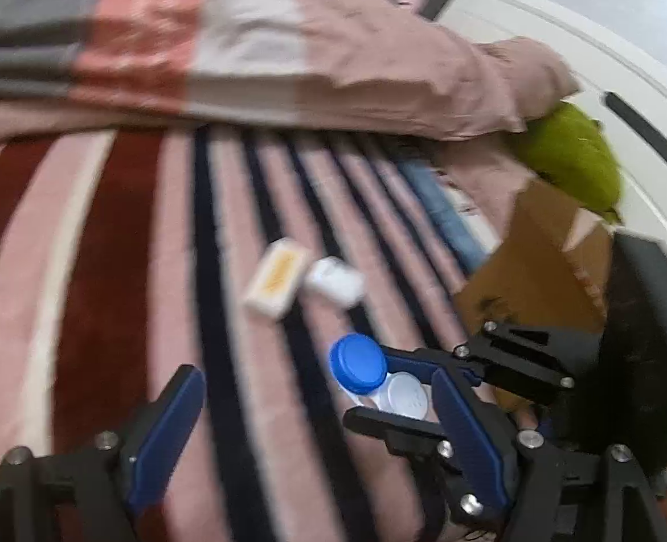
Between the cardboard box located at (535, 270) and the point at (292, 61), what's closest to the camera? the cardboard box located at (535, 270)
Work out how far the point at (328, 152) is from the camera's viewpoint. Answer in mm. 534 mm
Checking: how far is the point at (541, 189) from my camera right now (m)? 0.320 m
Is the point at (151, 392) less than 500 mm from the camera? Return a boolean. true
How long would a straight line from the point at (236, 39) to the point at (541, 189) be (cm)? 42.8 cm
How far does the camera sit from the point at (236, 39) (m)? 0.389 m
